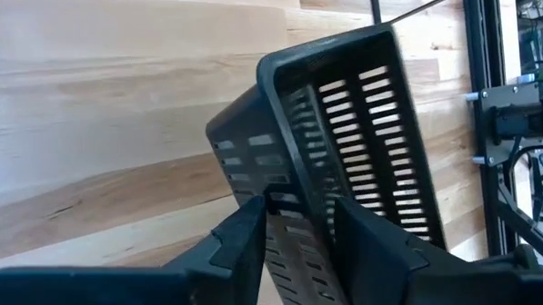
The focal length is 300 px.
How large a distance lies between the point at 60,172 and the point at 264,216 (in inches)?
7.84

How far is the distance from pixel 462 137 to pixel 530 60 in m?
2.314

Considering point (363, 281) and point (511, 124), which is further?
point (511, 124)

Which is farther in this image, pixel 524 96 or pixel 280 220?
pixel 524 96

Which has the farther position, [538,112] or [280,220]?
[538,112]

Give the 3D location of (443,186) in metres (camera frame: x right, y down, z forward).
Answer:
(0.264, 0.053, 0.443)

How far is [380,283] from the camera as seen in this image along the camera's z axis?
0.069 m

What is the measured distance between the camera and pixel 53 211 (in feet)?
0.711

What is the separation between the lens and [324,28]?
33.7cm

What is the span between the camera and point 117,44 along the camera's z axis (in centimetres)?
23.8

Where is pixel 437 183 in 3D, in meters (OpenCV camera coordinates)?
(0.250, 0.047, 0.435)

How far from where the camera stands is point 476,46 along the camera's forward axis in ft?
1.559

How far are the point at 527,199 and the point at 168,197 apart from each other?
56.6 centimetres

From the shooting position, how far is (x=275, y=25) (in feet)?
1.005

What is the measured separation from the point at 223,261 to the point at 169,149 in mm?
211

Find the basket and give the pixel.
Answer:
[367,130]

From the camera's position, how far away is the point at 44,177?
0.215 m

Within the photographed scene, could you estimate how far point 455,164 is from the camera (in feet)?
1.508
